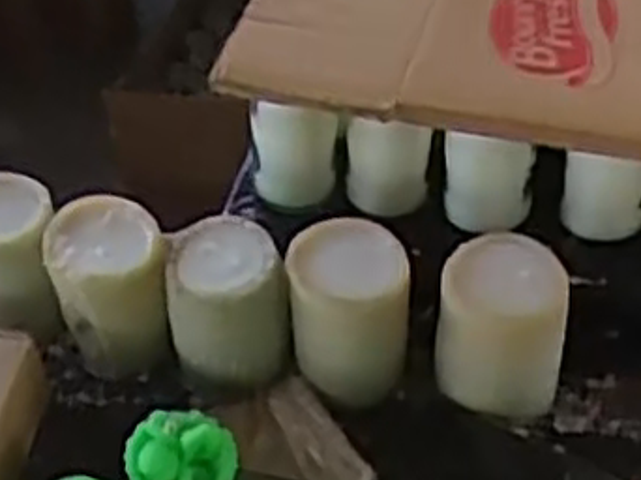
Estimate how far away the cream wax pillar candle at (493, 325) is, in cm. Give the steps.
Opposite edges: (501, 232), (501, 416)
Real span ≈ 12.7 cm
Apparent span = 416 - 232 = 184 px
Focal length ≈ 1220 px
Distance from the camera = focal length × real span / apparent span = 1220 × 12.7 / 184 = 84.2 cm
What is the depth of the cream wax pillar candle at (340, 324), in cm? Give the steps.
Opposite edges: (350, 217), (350, 408)
Real span ≈ 13.4 cm
Apparent span = 408 - 217 = 191 px
Distance from the camera = focal length × real span / apparent span = 1220 × 13.4 / 191 = 85.6 cm
